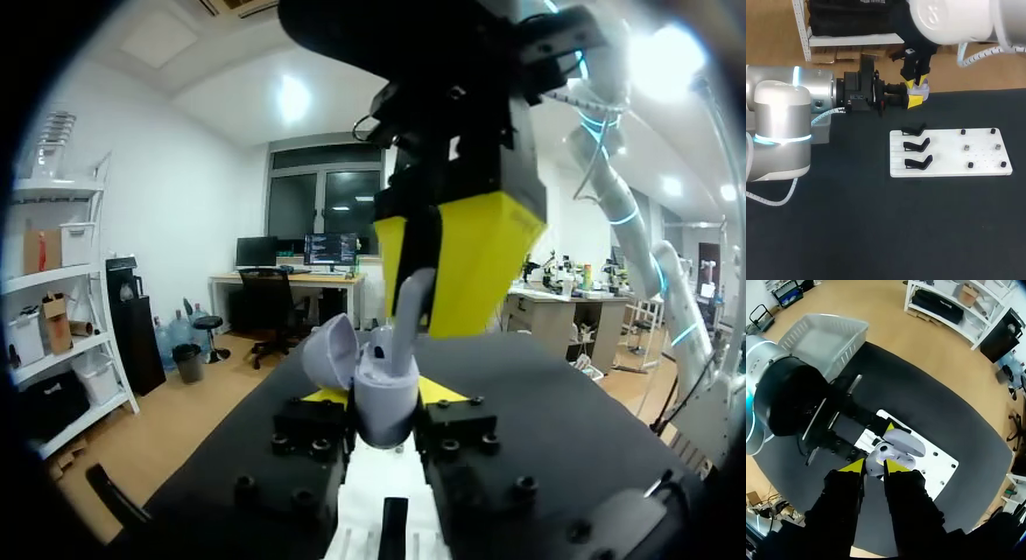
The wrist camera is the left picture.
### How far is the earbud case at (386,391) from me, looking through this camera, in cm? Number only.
7.9

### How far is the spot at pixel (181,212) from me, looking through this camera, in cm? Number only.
173.1

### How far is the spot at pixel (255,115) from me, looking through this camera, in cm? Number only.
189.8

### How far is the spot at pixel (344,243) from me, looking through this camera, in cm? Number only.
253.4

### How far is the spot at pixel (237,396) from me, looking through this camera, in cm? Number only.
136.9

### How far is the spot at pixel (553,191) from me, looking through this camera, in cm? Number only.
239.8

